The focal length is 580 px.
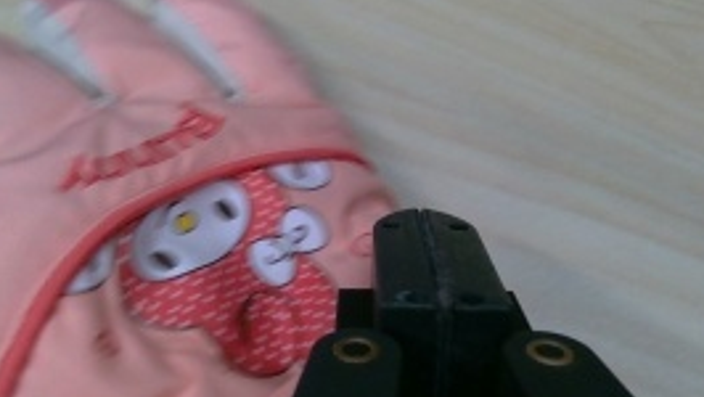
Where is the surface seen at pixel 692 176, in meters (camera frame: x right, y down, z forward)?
(0.091, -0.006, 0.152)

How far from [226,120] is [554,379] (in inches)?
3.47

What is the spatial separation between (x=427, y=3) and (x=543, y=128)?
53 millimetres

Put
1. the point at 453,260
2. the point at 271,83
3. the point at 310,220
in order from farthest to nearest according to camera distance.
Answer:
the point at 271,83, the point at 310,220, the point at 453,260

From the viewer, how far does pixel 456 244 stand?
0.093 metres

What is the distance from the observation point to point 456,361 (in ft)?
0.251

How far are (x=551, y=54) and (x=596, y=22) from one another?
1.9cm

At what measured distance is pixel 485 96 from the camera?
164 mm

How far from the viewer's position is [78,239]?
0.103m

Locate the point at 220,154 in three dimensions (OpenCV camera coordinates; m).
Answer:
(-0.027, -0.009, 0.118)

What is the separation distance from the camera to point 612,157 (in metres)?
0.155

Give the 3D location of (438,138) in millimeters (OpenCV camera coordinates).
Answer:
(24, -16, 159)

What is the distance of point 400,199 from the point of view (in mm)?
153

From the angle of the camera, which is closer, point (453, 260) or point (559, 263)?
point (453, 260)

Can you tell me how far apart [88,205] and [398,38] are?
0.103 meters

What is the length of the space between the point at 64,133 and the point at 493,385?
0.101 m

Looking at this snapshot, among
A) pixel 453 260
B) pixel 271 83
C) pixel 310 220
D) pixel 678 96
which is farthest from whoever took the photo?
pixel 678 96

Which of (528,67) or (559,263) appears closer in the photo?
(559,263)

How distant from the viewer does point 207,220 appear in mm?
111

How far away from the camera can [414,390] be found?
77 millimetres

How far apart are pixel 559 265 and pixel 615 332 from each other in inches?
0.80

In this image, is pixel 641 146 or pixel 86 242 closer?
pixel 86 242

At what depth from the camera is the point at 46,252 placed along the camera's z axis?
0.334ft
